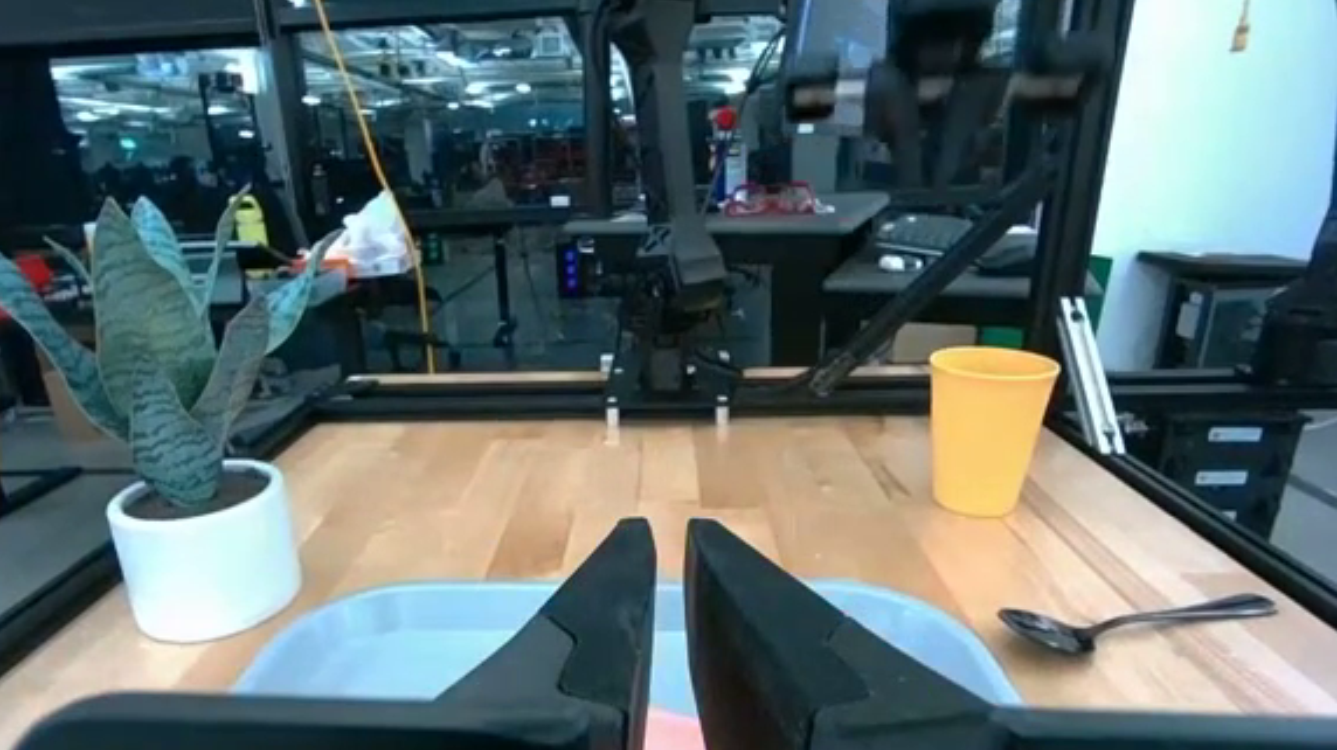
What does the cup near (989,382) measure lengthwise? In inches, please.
4.9 in.
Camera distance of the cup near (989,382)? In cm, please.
50.1 cm.
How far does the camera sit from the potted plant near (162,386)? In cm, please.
39.9 cm.
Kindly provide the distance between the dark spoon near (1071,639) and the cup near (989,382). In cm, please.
17.9 cm.
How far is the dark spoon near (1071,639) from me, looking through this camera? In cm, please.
39.1 cm.
